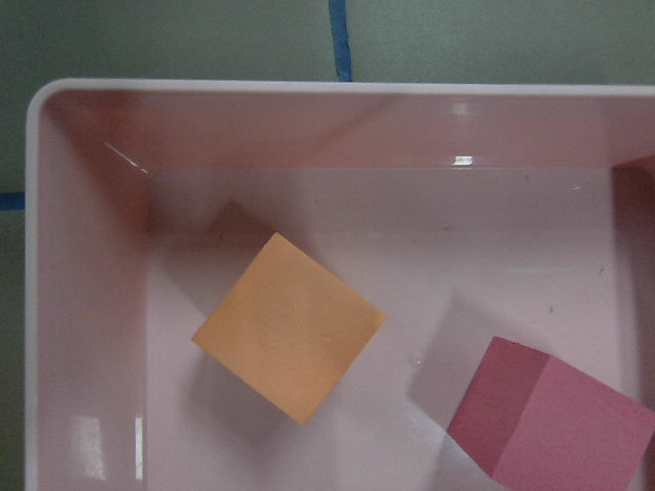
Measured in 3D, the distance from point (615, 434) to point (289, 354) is 155 millimeters.
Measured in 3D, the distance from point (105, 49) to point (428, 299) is 236 millimeters.
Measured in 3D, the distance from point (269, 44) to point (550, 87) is 165 millimeters.
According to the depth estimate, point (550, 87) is 183 millimeters from the camera.
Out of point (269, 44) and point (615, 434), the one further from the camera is point (269, 44).
